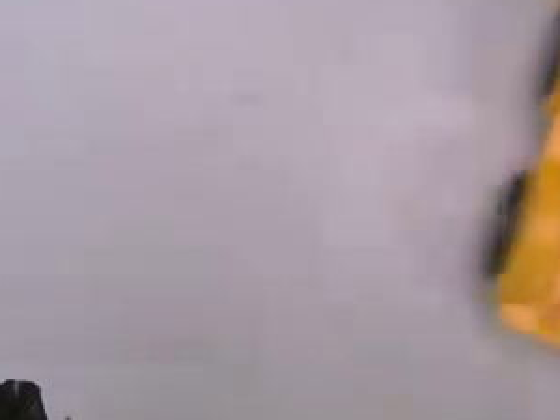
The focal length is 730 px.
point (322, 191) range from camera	19 cm.
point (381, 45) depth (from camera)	19 cm.
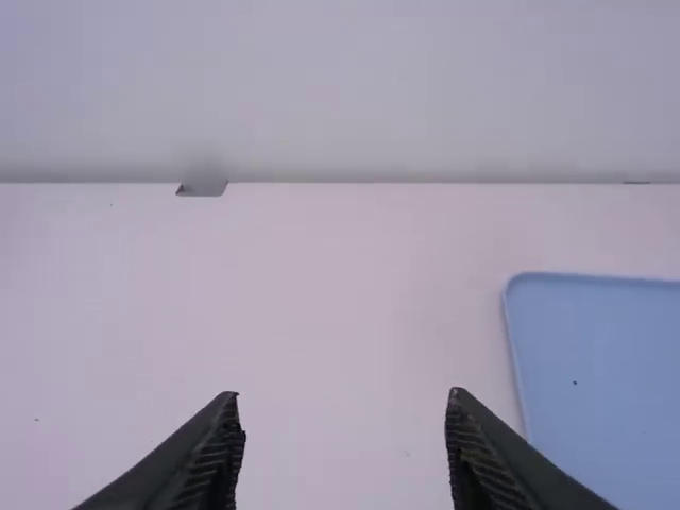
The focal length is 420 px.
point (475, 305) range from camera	40 cm.
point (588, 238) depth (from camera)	46 cm.
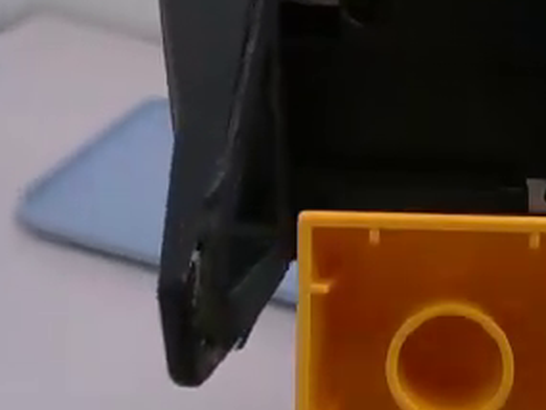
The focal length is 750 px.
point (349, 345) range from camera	8 cm.
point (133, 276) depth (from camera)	52 cm.
